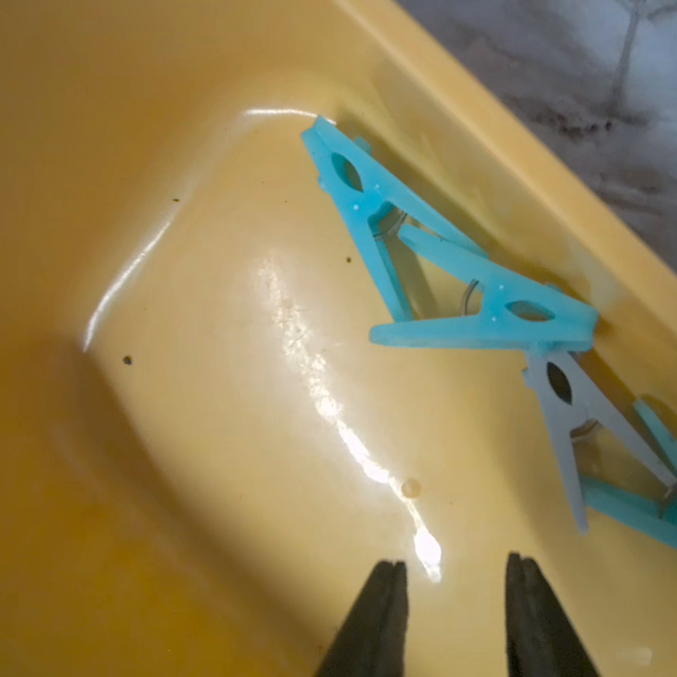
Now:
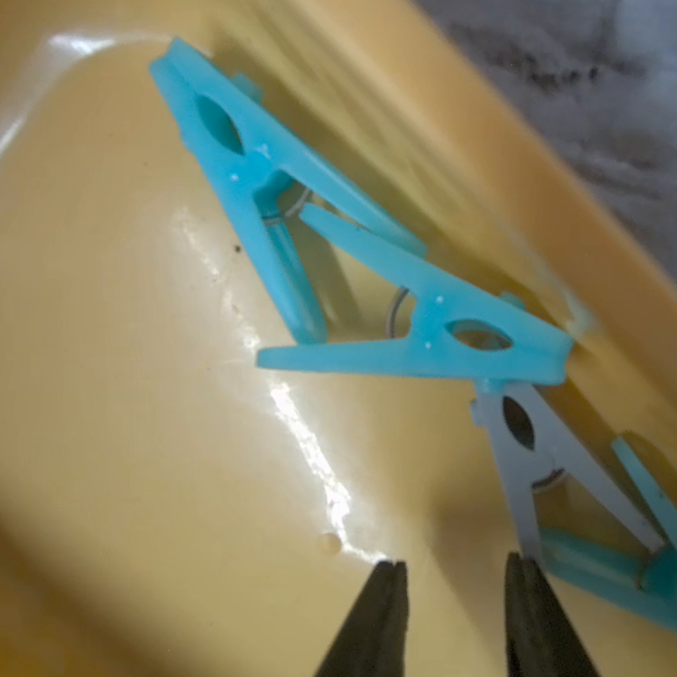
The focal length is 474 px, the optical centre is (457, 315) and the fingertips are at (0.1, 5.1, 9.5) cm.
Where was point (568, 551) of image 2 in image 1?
[603, 485]
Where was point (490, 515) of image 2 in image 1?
[539, 459]
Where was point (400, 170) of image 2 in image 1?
[470, 199]
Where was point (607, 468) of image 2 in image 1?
[631, 421]
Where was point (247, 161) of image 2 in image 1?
[365, 196]
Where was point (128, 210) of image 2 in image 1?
[272, 234]
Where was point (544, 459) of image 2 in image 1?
[580, 411]
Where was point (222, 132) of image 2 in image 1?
[348, 177]
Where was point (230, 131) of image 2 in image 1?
[354, 176]
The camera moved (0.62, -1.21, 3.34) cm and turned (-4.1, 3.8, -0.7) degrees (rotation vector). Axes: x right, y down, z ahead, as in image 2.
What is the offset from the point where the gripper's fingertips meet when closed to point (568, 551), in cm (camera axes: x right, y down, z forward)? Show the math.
In image 1: (603, 485)
Lens distortion: small
Corrected for the turn = (603, 485) rotated by (4.1, -3.8, 0.7) degrees = (565, 447)
Disparity in y = 447 − 551 = -104 px
Pixels from centre = 447 − 315 = 132 px
Depth = (focal length × move down − pixels from centre × move ahead) ÷ disparity = (474 × (-1.21) − 132 × 3.34) ÷ (-104) = (-573.54 − 440.88) ÷ (-104) = -1014.42 ÷ (-104) = 9.8 cm
Right of the camera ≈ 2.3 cm
Down from the camera ≈ 4.6 cm
From the fingertips = (right, down, depth) − fingertips = (2.3, 4.6, 9.8) − (0.1, 5.1, 9.5) = (2.2, -0.5, 0.3) cm
Between the fingers? maybe
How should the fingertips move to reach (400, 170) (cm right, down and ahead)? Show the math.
In image 1: (470, 199)
Lens distortion: small
Corrected for the turn = (470, 199) rotated by (4.1, -3.8, 0.7) degrees = (440, 162)
Disparity in x = 440 − 400 = 40 px
Pixels from centre = 440 − 457 = -17 px
Depth = (focal length × move right − pixels from centre × move ahead) ÷ disparity = (474 × 0.62 − (-17) × 3.34) ÷ 40 = (293.88 − (-56.78)) ÷ 40 = 350.66 ÷ 40 = 8.8 cm
Right of the camera ≈ -1.1 cm
Down from the camera ≈ -2.5 cm
From the fingertips = (right, down, depth) − fingertips = (-1.1, -2.5, 8.8) − (0.1, 5.1, 9.5) = (-1.2, -7.6, -0.7) cm
Between the fingers? no
